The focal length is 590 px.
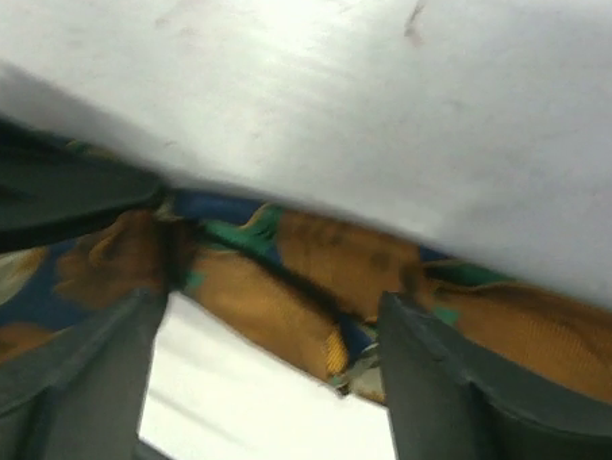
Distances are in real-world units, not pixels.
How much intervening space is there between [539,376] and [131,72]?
0.427 ft

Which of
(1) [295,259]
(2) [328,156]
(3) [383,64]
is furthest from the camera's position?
(1) [295,259]

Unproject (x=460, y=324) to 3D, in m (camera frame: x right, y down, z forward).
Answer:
(0.040, 0.024, 0.155)

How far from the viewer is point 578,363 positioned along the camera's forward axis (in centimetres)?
14.4

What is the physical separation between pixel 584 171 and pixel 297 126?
2.62 inches

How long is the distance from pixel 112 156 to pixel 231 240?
0.050m

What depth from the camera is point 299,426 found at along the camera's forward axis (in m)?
0.255

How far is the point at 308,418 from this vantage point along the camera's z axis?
246 millimetres

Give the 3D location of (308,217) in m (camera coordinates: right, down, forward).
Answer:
(0.000, -0.004, 0.164)

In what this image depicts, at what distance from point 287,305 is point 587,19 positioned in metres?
0.113

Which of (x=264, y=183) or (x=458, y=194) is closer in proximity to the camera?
(x=458, y=194)

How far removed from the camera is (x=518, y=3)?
109 mm

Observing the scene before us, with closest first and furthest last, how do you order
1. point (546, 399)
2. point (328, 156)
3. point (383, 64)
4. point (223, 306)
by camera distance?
point (546, 399) < point (383, 64) < point (328, 156) < point (223, 306)

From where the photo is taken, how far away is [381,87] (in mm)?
132

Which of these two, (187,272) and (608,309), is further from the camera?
(187,272)

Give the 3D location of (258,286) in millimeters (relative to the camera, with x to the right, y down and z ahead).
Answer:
(-15, 18, 185)

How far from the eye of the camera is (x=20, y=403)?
74mm

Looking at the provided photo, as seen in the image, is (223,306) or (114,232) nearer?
(114,232)

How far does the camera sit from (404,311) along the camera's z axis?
12.6 centimetres

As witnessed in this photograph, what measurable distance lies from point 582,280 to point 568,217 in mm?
19

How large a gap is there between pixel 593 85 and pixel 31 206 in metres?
0.141

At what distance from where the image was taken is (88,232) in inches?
6.53

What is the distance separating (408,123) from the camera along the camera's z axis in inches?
5.29
